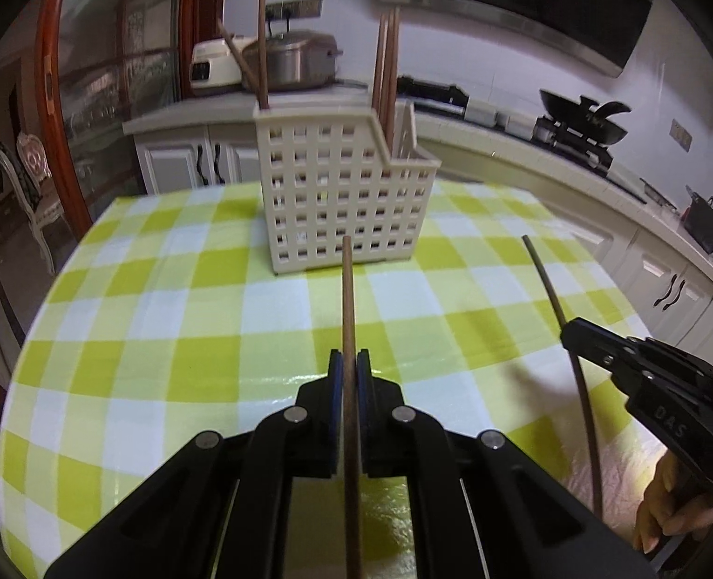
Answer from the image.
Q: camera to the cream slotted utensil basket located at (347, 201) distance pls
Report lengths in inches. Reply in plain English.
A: Seen from the camera, the cream slotted utensil basket located at (347, 201) lies at a depth of 8.8 in.
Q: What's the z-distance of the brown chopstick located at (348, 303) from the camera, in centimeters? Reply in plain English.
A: The camera is separated from the brown chopstick located at (348, 303) by 14.9 cm.
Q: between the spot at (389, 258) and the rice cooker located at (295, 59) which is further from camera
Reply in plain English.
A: Between the spot at (389, 258) and the rice cooker located at (295, 59), the one lying at greater depth is the rice cooker located at (295, 59).
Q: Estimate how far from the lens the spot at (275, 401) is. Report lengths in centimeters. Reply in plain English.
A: The estimated depth of the spot at (275, 401) from the camera is 17.6 cm.
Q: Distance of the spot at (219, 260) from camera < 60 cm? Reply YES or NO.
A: YES
